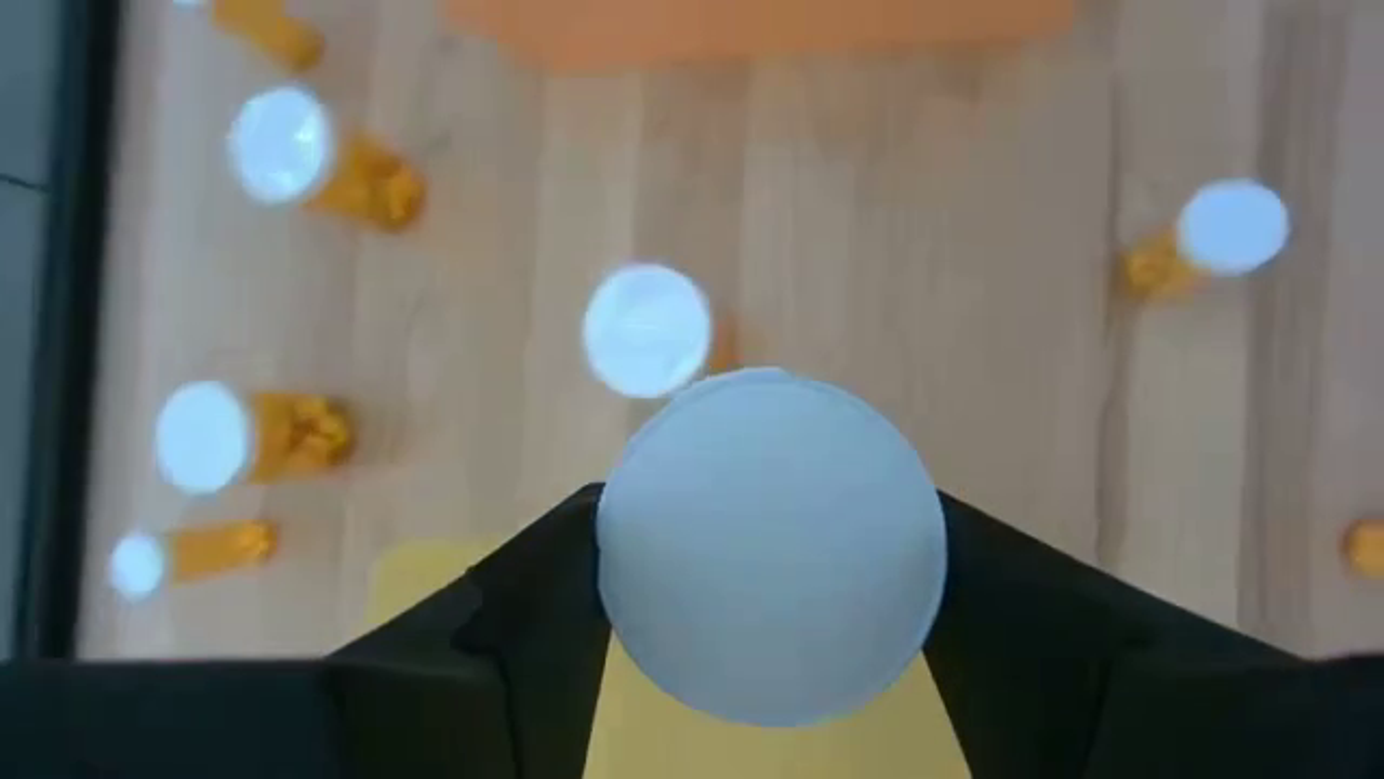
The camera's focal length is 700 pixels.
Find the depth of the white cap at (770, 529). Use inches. Maybe 3.6 in.
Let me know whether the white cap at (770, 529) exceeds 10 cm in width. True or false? false
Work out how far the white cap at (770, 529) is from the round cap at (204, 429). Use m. 0.274 m or so.
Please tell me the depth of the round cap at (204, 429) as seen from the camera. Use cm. Depth: 27.3 cm.
